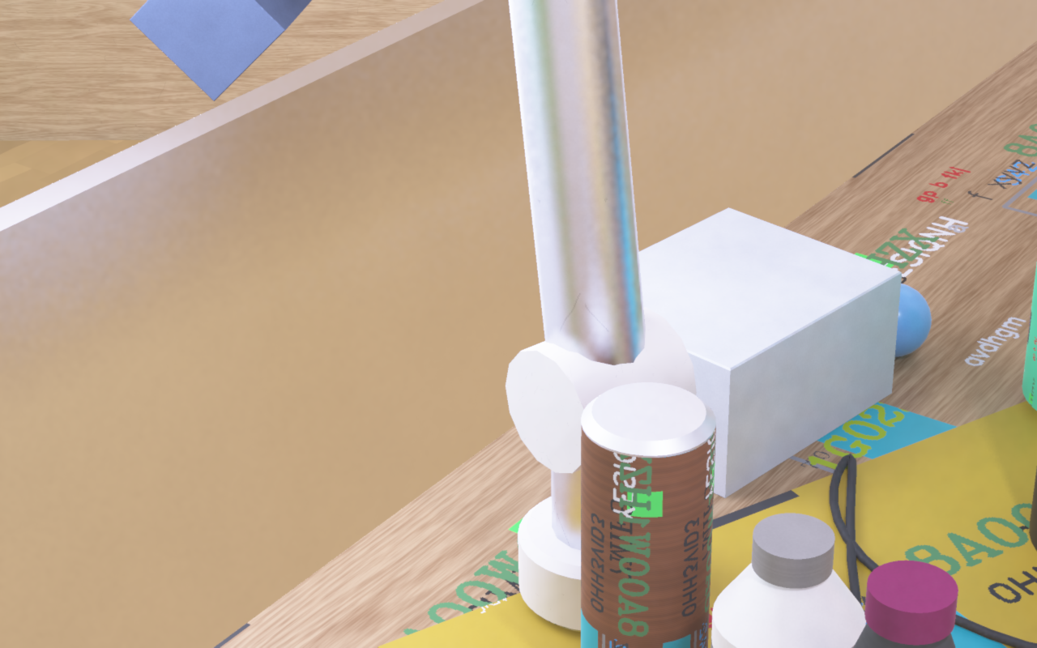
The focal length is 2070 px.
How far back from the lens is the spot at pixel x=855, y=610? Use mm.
approximately 772 millimeters
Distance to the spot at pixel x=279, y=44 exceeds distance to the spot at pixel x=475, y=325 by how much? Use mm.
approximately 1970 millimeters
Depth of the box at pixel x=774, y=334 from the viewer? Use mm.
approximately 996 millimeters
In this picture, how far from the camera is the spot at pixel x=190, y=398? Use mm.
approximately 1152 millimeters
